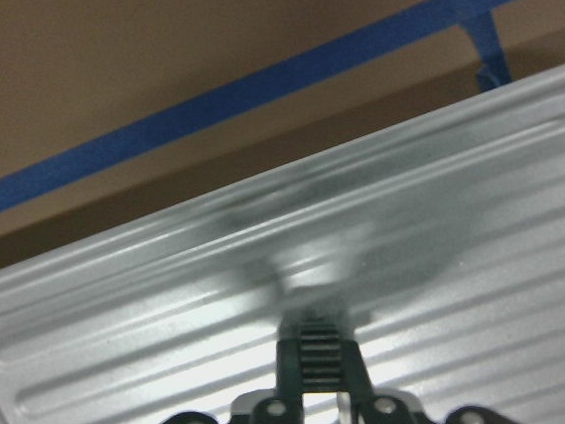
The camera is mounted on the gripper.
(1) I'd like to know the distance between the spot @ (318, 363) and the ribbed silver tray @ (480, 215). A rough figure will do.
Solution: approx. 69 millimeters
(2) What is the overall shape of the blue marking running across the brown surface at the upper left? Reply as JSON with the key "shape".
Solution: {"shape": "long straight strip"}
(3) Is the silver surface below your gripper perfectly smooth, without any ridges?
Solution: No, it has ridges.
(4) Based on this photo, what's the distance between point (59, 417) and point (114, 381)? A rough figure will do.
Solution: approx. 25 millimeters
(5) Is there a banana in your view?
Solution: No, there isn't.
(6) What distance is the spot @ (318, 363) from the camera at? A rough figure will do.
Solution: approx. 142 millimeters
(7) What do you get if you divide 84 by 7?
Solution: Dividing 84 by 7 gives 12.
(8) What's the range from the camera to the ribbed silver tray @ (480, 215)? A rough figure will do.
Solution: approx. 148 millimeters
